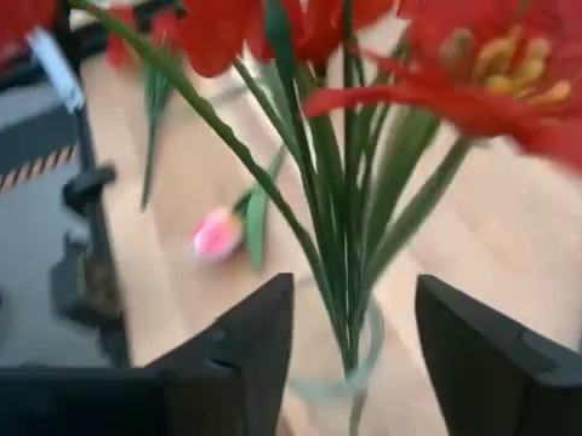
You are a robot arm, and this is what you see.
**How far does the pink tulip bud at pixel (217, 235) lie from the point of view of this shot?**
31.6 centimeters

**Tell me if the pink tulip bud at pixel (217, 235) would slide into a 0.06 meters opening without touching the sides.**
Yes

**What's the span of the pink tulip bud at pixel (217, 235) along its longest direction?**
4.9 centimeters

